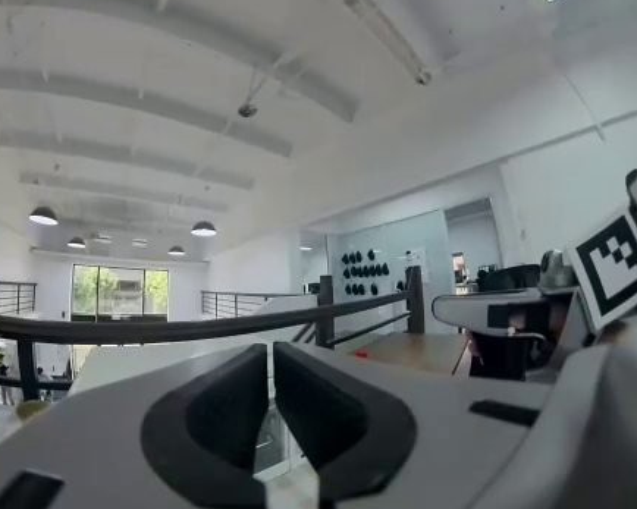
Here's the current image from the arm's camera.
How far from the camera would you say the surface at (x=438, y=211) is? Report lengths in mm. about 4016 millimeters
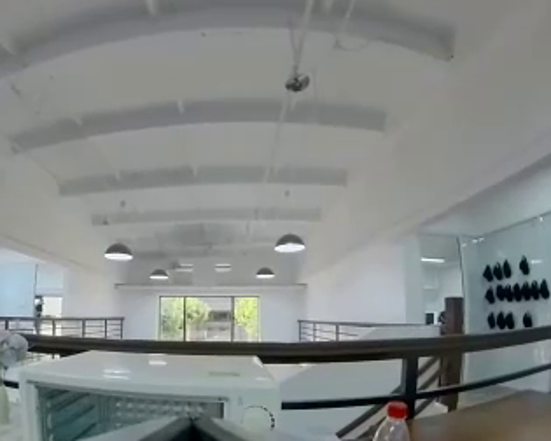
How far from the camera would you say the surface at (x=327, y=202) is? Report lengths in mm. about 5875 millimeters
